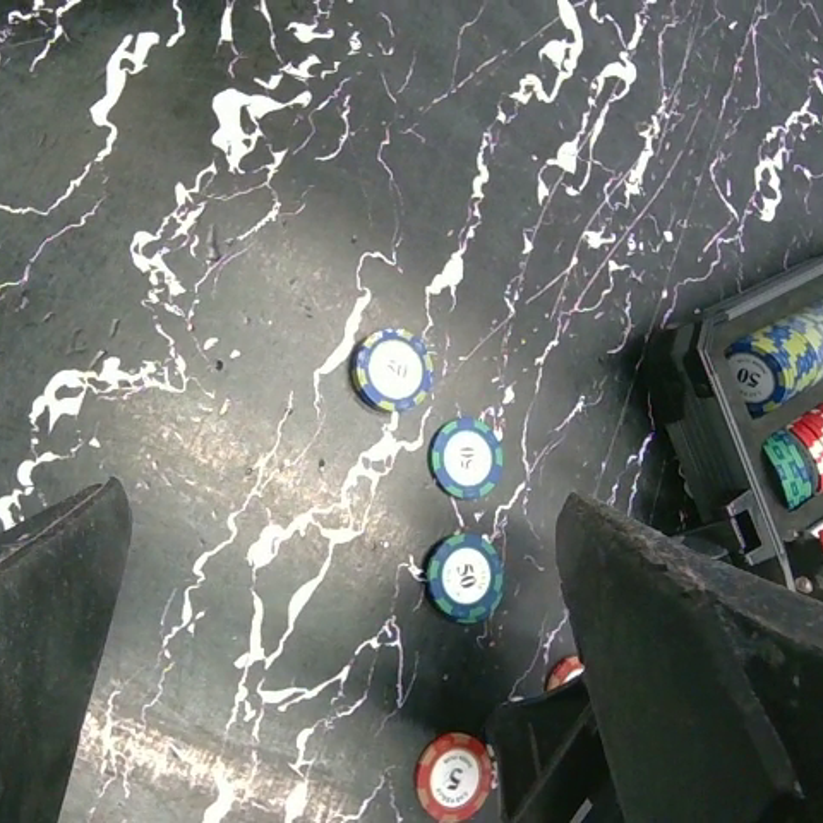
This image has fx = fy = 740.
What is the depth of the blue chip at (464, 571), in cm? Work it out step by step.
Physical span: about 4.2 cm
Opposite edges: (464, 534), (464, 623)
Apparent span = 623 - 534 = 89 px
Depth = focal length * physical span / apparent span = 740 * 4.2 / 89 = 34.9 cm
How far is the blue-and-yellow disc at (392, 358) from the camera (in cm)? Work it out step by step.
Physical span: about 3.9 cm
Opposite edges: (392, 330), (392, 410)
Apparent span = 410 - 330 = 80 px
Depth = focal length * physical span / apparent span = 740 * 3.9 / 80 = 36.1 cm
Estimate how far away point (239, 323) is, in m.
0.332
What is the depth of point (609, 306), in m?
0.413
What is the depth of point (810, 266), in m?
0.407
